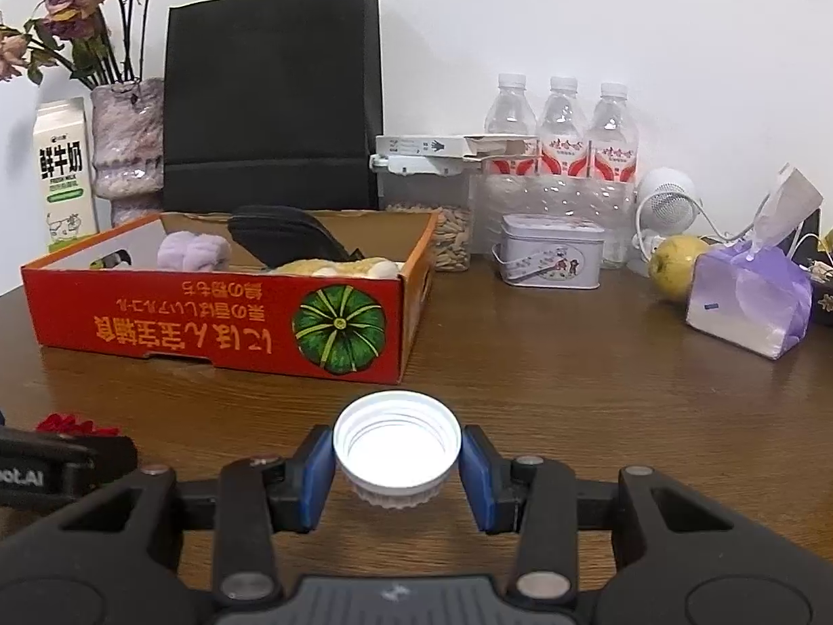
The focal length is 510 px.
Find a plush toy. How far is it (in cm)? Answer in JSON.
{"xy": [194, 253], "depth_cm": 39.7}
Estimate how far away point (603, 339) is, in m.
0.385
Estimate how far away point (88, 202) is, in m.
0.549
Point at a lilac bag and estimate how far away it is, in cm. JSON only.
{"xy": [747, 298], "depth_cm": 35.3}
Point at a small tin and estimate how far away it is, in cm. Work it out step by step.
Pixel: (544, 253)
Opposite edges: (546, 287), (552, 217)
Size in the image = √((552 - 546)² + (287 - 217)²) = 70 px
True size ≈ 7.3 cm
Depth = focal length · true size / size in the image = 510 · 7.3 / 70 = 53.2 cm
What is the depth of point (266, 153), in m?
0.521
